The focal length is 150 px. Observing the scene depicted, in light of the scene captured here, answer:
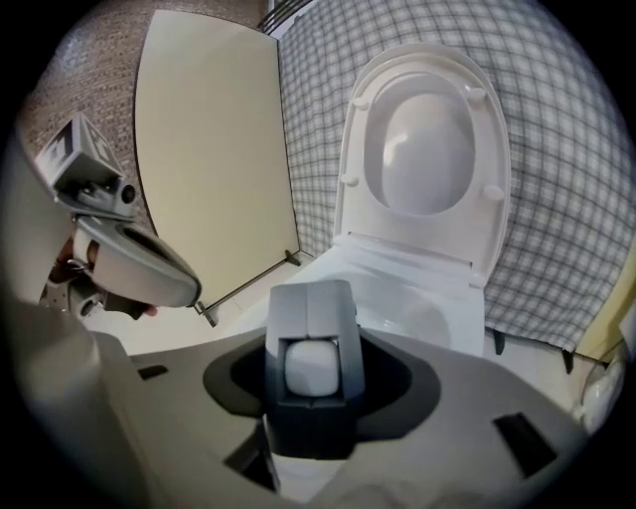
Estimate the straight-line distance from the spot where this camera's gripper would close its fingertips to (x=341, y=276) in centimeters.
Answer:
23.2

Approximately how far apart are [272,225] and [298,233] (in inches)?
9.17

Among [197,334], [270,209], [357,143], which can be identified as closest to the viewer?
[357,143]

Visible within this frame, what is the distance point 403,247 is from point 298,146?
2.907 feet

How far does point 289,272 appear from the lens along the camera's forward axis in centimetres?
105.9

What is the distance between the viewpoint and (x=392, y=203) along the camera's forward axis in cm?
33.8

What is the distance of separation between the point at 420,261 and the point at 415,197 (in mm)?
149

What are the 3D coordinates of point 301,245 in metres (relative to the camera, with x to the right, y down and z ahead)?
(-0.147, -0.063, 1.221)

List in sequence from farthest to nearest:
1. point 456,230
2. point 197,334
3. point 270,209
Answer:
point 270,209 > point 197,334 > point 456,230

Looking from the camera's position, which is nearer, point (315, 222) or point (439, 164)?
point (439, 164)

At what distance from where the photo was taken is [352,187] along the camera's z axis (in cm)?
35.2

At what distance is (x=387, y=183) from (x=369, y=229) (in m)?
0.12

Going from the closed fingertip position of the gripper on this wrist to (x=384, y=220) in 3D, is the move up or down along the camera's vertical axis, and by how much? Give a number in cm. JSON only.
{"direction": "up", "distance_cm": 12.7}

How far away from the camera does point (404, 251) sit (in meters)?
0.31

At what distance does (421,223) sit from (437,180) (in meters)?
0.11

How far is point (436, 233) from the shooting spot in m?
0.25

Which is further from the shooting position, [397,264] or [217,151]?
[217,151]

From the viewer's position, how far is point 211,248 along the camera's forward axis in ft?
2.49

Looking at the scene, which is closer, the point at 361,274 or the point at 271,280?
the point at 361,274

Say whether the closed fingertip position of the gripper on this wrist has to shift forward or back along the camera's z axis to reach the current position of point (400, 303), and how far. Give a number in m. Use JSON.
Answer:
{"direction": "forward", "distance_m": 0.177}

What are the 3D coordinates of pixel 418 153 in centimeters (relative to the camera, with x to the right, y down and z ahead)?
(22.4, -22.4, 26.5)

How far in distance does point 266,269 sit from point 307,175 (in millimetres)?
724

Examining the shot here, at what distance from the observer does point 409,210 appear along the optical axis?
0.31 meters

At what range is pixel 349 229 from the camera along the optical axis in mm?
398

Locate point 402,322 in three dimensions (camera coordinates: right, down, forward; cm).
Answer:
(18.7, 15.7, 29.3)

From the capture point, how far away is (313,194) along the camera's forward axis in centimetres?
87.2

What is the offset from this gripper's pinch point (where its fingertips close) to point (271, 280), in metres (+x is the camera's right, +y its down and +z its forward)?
(-0.322, 0.141, 0.891)
